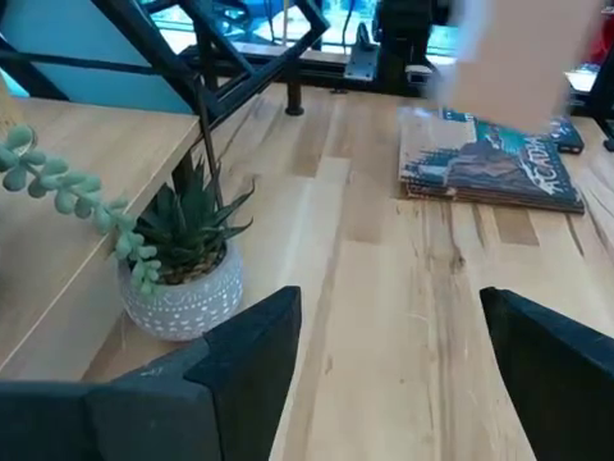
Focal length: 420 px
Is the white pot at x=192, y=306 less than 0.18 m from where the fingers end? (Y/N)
N
